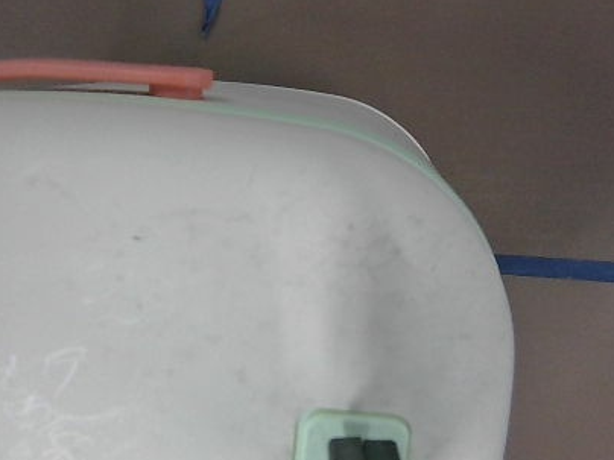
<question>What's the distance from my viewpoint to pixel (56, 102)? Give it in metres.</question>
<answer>Roughly 0.165 metres.</answer>
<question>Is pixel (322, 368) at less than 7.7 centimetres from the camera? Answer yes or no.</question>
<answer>no</answer>
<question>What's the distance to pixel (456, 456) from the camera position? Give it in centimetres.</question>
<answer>It's 16.1 centimetres away.</answer>
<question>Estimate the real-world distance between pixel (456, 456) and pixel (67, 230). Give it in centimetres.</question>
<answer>The distance is about 10.1 centimetres.</answer>
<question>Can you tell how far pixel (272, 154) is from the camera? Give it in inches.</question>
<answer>Its depth is about 6.0 inches.</answer>
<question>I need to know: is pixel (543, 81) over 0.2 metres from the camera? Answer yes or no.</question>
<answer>yes</answer>
